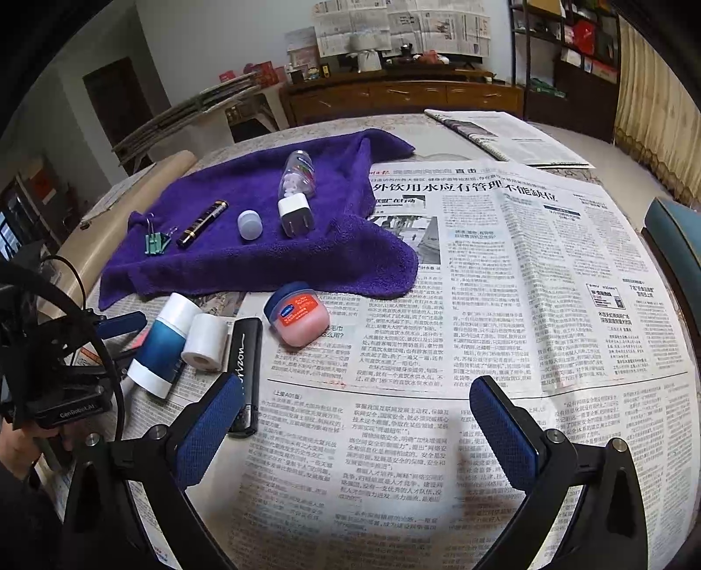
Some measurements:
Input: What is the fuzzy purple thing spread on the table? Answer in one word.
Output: Towel
Input: What's the camera depth reading for the pink jar located at [298, 318]? A rough figure will do.
Output: approximately 160 mm
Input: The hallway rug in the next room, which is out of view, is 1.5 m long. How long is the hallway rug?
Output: The hallway rug is 1.5 m long.
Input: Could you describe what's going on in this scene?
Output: A table covered with printed newspaper and a rumpled purple towel holds a scatter of small items, including a pink jar, a blue and white bottle and a white roll. Two dark gripper fingers with blue pads reach in from the bottom, and another device is at the left with a hand beside it. Behind the table is a room with a wooden cabinet, dark shelves and a pale curtain.
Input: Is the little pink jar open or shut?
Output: Shut, with its lid on
Input: Tell me the distance from the camera to the blue-and-white bottle located at [162, 342]. A rough figure will do.
Output: approximately 156 mm
